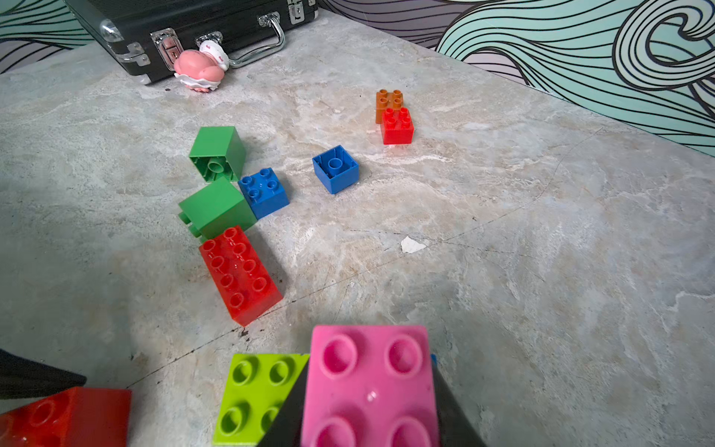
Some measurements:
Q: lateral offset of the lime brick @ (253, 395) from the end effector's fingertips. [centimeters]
left 4.9 cm

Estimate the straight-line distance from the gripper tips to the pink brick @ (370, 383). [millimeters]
33 mm

